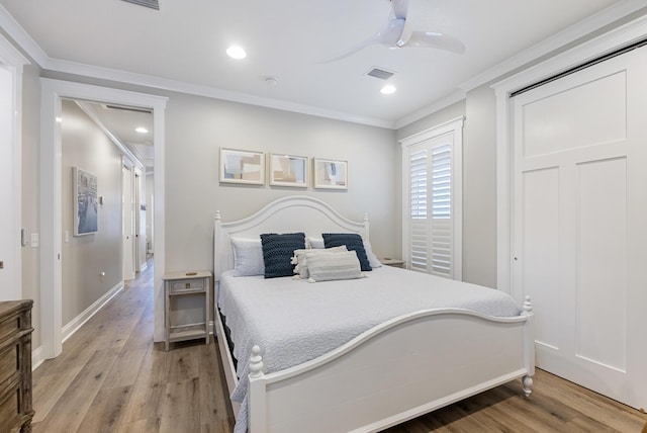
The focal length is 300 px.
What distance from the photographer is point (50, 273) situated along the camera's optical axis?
8.73ft

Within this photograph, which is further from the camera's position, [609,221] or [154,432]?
[609,221]

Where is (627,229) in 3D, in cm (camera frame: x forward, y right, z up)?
(203, 208, -9)

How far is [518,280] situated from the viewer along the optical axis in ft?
8.88

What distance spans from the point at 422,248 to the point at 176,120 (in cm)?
323

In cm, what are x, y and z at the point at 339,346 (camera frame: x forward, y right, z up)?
(152, 8, -67)

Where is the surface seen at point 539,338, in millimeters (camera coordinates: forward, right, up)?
(2564, 1864, -1052)

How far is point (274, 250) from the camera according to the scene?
114 inches

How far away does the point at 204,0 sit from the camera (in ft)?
6.38

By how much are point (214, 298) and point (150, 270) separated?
5.49 meters

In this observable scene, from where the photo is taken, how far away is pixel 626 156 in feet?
6.66

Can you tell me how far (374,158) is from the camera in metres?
4.21

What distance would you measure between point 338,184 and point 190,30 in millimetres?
2265

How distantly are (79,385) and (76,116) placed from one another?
3009 millimetres

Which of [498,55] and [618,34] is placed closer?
[618,34]

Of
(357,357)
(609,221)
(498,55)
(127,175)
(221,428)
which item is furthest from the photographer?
(127,175)

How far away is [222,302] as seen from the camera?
2723 mm

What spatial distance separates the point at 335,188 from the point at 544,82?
2326mm

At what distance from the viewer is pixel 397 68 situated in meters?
2.82

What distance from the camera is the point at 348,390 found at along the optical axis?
4.91ft

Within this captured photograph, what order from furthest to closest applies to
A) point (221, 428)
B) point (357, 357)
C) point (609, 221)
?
point (609, 221) → point (221, 428) → point (357, 357)

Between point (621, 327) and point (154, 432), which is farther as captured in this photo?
point (621, 327)

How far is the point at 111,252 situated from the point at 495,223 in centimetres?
570
